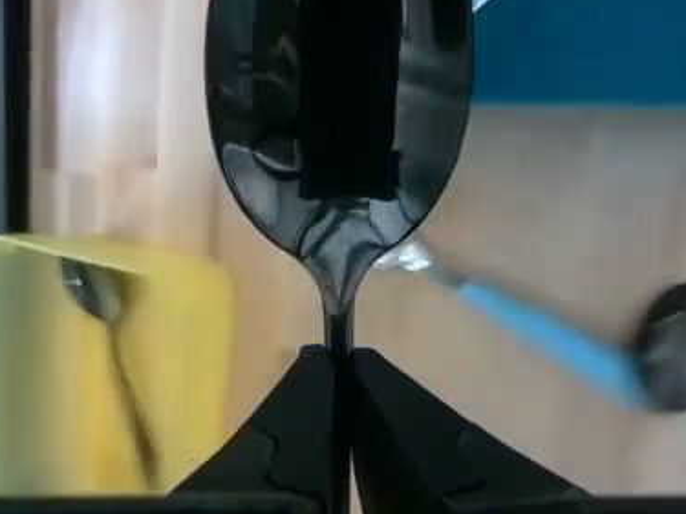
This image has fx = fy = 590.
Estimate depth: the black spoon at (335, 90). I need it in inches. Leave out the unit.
3.8
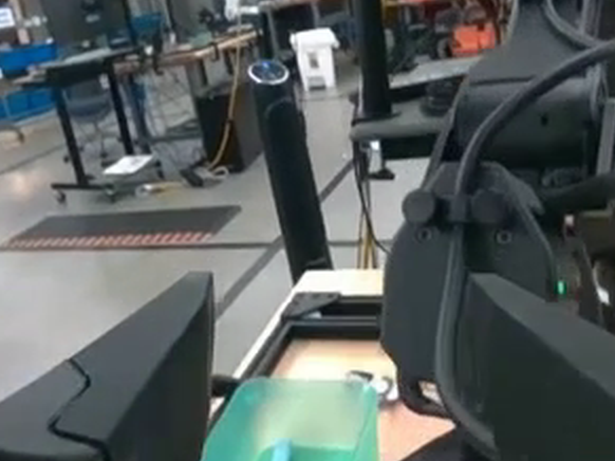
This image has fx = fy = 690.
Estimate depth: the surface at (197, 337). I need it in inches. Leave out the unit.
3.5
